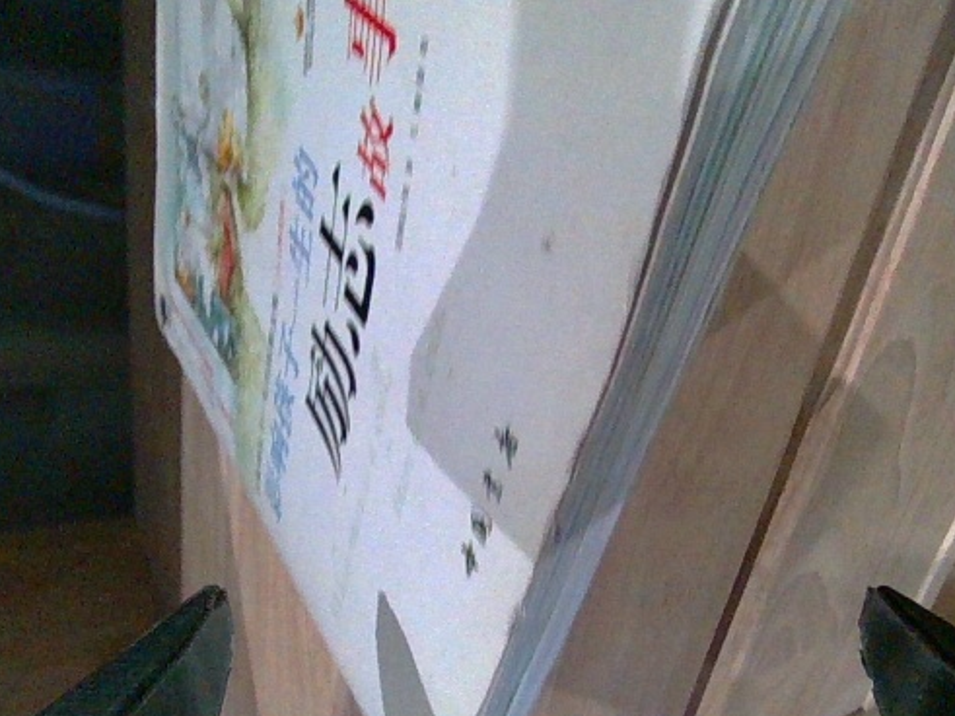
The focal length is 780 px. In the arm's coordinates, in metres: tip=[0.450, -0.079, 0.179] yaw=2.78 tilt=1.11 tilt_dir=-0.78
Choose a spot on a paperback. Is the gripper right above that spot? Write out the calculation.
Paperback: at (423, 259)
Going straight down, the gripper lands at: (538, 616)
Offset right in the image: about -0.024 m
Offset up in the image: about 0.047 m
Image right, in the arm's axes = (cos(yaw), sin(yaw)) = (cos(2.78), sin(2.78)) = (-0.935, 0.354)
Image up, in the arm's axes = (-sin(yaw), cos(yaw)) = (-0.354, -0.935)
Move = offset right * image right + offset up * image up = -0.024 * (-0.935, 0.354) + 0.047 * (-0.354, -0.935) = (0.006, -0.052) m
Goal = tip + move = (0.450, -0.079) + (0.006, -0.052) = (0.456, -0.131) m
Distance to move = sqrt(0.006^2 + (-0.052)^2) = 0.052 m
Lined up (within 0.02 m)? 0.052 >= 0.02, so no
